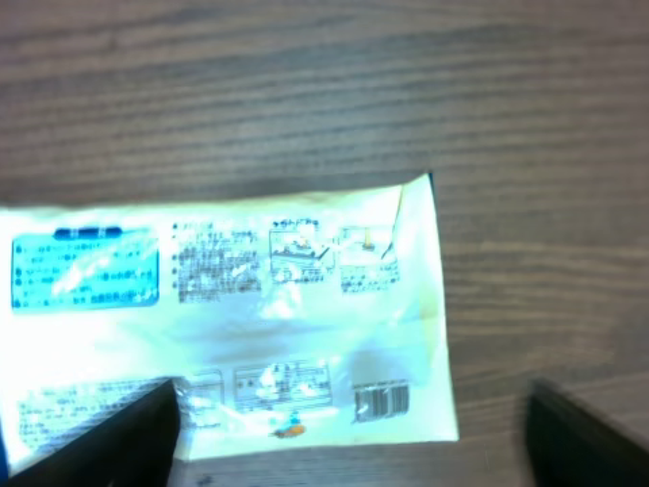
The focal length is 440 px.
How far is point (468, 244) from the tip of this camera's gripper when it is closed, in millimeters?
164

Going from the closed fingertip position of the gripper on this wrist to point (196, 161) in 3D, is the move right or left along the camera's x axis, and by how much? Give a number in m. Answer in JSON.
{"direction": "left", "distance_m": 0.069}

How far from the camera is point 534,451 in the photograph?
8.4cm

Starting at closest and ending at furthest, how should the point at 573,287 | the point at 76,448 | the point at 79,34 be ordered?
the point at 76,448 → the point at 79,34 → the point at 573,287

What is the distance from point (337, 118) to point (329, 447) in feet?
0.58

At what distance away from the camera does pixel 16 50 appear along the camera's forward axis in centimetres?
21.5

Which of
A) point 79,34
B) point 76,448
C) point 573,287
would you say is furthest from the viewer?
point 573,287

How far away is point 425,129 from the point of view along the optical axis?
23.1 cm

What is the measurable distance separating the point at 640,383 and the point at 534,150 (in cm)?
15.4

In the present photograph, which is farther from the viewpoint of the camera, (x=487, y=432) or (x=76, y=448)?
(x=487, y=432)

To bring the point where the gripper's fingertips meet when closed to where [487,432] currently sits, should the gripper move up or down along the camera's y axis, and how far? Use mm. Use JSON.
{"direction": "down", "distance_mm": 73}

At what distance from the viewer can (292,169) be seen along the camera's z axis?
22.8 cm

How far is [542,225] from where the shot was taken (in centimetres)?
23.9

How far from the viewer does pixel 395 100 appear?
22.9cm

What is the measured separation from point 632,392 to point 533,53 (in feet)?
0.68

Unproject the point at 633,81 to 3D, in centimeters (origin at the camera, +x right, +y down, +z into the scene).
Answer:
(17.7, -9.2, 23.8)

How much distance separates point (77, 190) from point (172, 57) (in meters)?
0.08

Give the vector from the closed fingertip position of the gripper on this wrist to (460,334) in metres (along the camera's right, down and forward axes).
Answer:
(0.070, 0.016, 0.145)

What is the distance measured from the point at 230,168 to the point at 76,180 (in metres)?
0.07

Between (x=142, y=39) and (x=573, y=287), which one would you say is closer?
(x=142, y=39)

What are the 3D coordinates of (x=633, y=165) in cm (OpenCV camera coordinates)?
(17.9, -4.5, 24.1)

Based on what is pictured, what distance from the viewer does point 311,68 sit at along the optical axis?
0.739 feet

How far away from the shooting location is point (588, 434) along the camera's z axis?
0.215ft

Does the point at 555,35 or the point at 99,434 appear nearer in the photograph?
the point at 99,434

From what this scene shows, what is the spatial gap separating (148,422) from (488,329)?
204 mm

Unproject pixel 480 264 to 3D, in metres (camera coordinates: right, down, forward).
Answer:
(0.087, 0.012, 0.238)

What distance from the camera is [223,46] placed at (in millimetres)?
222
